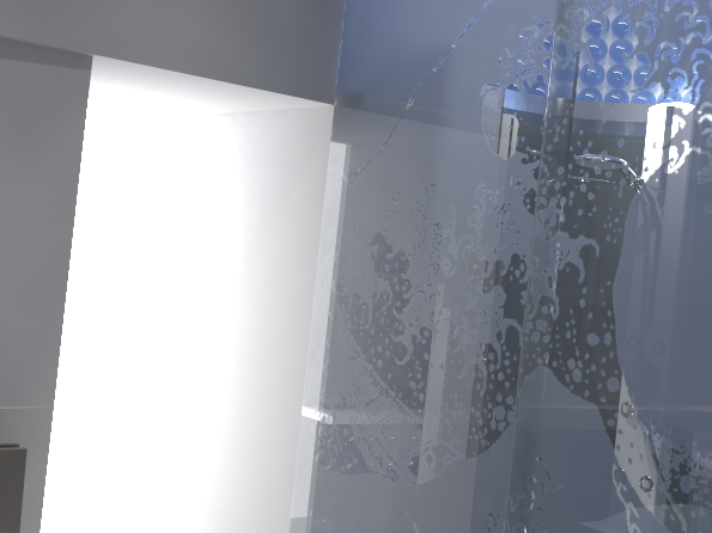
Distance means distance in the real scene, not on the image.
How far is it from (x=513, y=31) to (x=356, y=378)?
4.12ft

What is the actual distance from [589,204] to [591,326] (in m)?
0.32

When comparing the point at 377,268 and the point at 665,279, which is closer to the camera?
the point at 665,279

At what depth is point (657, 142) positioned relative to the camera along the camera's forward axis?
2711 millimetres

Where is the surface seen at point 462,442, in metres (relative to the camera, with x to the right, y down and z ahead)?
(0.31, 0.52, 3.20)

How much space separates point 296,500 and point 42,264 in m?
1.28

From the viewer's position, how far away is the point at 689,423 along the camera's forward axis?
259 centimetres

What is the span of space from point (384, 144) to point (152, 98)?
44.0 inches

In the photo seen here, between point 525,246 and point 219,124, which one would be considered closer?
point 525,246

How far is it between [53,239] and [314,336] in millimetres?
1034

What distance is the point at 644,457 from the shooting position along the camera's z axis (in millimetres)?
2683

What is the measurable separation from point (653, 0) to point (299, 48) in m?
1.37

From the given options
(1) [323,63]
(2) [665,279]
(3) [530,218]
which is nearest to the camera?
(2) [665,279]

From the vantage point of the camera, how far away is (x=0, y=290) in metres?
3.12

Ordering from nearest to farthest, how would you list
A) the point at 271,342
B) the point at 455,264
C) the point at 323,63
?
the point at 455,264
the point at 323,63
the point at 271,342

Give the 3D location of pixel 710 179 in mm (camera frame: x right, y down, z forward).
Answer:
(845, -209, 2589)

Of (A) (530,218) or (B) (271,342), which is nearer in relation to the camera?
(A) (530,218)

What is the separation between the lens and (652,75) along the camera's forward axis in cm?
273

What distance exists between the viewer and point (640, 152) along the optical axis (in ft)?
9.02

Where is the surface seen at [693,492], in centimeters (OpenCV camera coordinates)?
(79, 53, 257)

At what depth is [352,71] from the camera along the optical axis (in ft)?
12.3

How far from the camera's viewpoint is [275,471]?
3968mm

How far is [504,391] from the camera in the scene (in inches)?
121
